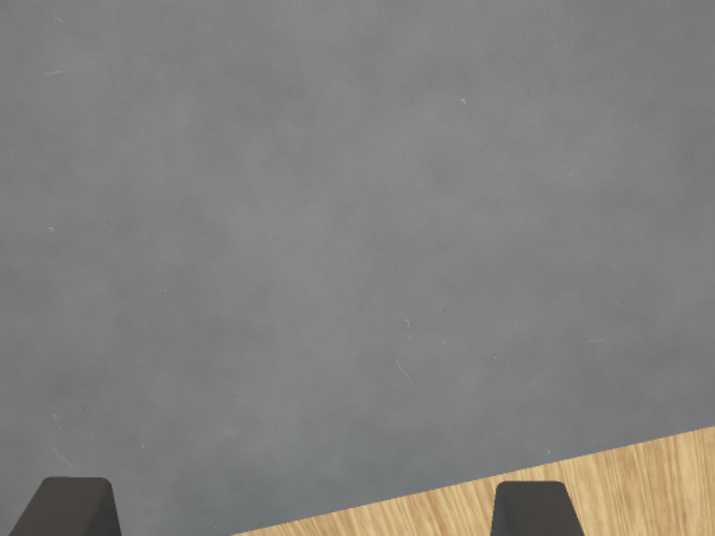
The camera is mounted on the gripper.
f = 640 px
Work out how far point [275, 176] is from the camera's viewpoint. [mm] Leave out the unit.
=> 236
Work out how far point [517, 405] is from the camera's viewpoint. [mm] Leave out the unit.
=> 277
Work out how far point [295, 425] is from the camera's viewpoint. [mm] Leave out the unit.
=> 283
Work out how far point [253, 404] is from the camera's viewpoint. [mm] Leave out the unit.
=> 279
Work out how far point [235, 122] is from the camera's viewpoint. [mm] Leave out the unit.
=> 228
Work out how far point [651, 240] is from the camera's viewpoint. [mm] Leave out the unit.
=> 244
